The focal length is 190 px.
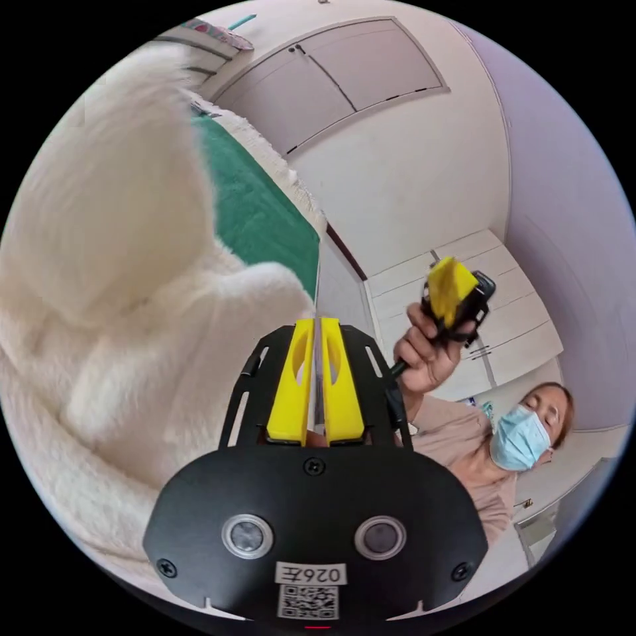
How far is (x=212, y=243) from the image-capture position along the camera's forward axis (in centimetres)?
20.5
